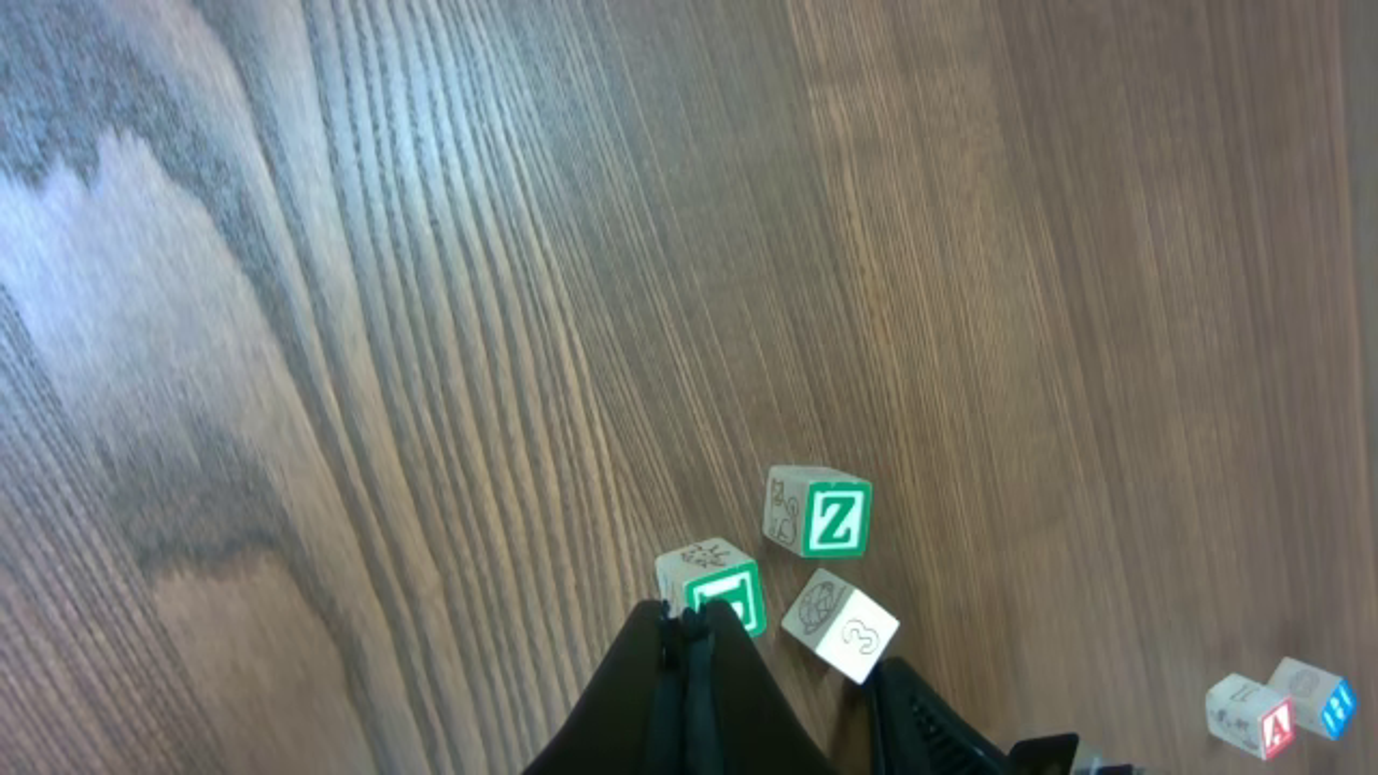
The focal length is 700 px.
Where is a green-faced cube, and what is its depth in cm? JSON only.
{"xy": [814, 524], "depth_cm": 26.4}
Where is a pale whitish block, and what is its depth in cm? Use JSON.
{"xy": [840, 623], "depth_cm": 27.3}
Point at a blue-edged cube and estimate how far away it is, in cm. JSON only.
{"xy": [1323, 696], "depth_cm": 42.1}
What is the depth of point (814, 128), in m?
0.284
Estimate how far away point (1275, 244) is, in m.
0.409
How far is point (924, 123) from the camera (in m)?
0.304
